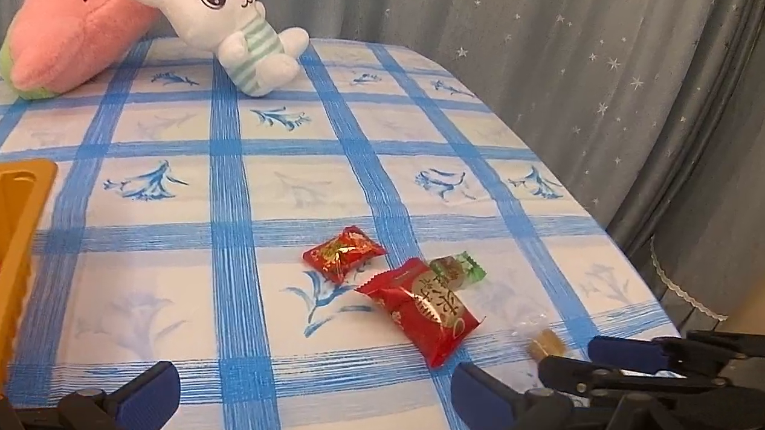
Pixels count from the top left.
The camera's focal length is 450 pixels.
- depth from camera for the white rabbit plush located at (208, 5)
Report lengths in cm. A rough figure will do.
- 37 cm.
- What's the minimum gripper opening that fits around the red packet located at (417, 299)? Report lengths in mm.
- 36 mm.
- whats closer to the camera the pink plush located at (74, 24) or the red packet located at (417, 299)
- The red packet.
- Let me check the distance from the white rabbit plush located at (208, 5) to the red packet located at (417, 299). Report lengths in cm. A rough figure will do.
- 33 cm.
